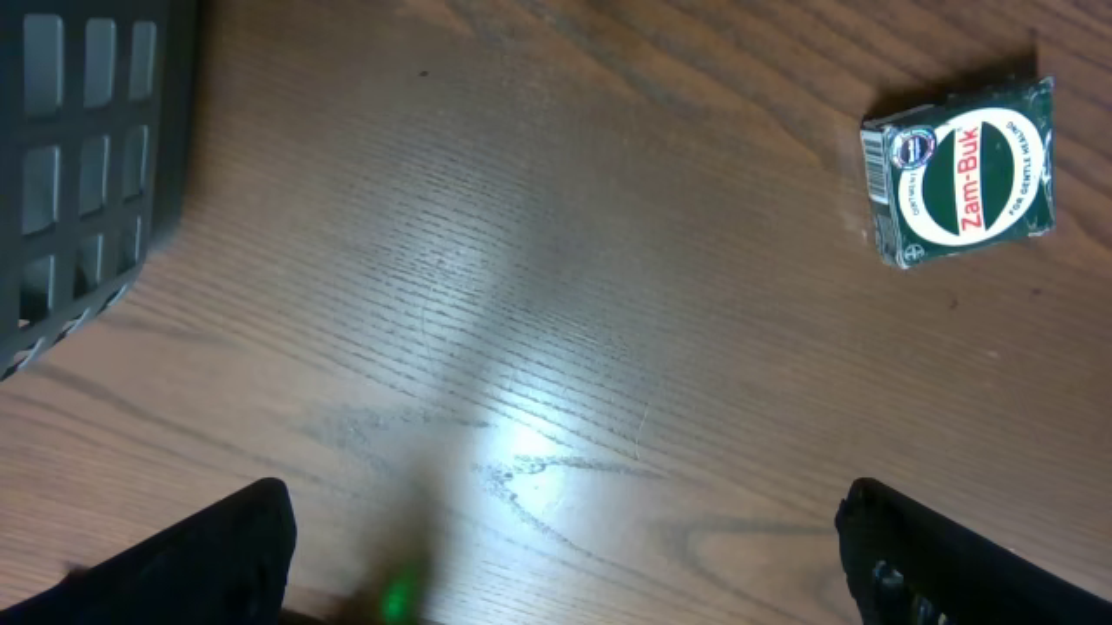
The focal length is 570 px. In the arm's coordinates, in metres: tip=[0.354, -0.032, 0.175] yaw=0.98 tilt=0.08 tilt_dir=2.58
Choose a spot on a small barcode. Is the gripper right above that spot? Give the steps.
Small barcode: at (871, 138)
Going straight down, the gripper lands at: (559, 242)
Offset right in the picture ≈ 0.130 m
Offset up in the picture ≈ 0.050 m
Picture right, in the arm's axes = (cos(yaw), sin(yaw)) = (cos(0.98), sin(0.98)) = (0.557, 0.830)
Picture up, in the arm's axes = (-sin(yaw), cos(yaw)) = (-0.830, 0.557)
Move = offset right · picture right + offset up · picture up = 0.130 · (0.557, 0.830) + 0.050 · (-0.830, 0.557) = (0.031, 0.136) m
New position = tip + move = (0.354, -0.032) + (0.031, 0.136) = (0.385, 0.104) m
Distance to move = √(0.031² + 0.136²) = 0.139 m
Lined up (within 0.02 m)? 0.139 ≥ 0.02, so no
